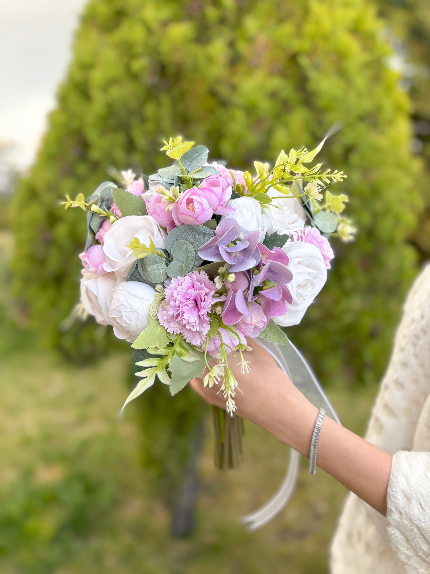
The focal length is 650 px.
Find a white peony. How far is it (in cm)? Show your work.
Position in the image: (303, 279)
Opposite edges: (294, 324), (309, 243)
Apparent span = sqrt((309 - 294)**2 + (324 - 243)**2) = 82 px
True span ~ 7.3 cm
Distance from the camera = focal length * true span / apparent span = 650 * 7.3 / 82 = 57.9 cm
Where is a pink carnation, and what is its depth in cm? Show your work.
Position in the image: (188, 306)
Opposite edges: (185, 340), (194, 271)
Apparent span = sqrt((194 - 185)**2 + (340 - 271)**2) = 70 px
True span ~ 6.0 cm
Distance from the camera = focal length * true span / apparent span = 650 * 6.0 / 70 = 55.7 cm
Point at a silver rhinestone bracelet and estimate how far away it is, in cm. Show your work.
Position in the image: (315, 441)
Opposite edges: (310, 473), (321, 409)
Apparent span = sqrt((321 - 310)**2 + (473 - 409)**2) = 65 px
True span ~ 6.3 cm
Distance from the camera = focal length * true span / apparent span = 650 * 6.3 / 65 = 63.0 cm
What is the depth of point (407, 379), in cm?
75.6
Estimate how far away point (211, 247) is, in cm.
56.0
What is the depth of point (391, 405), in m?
0.772
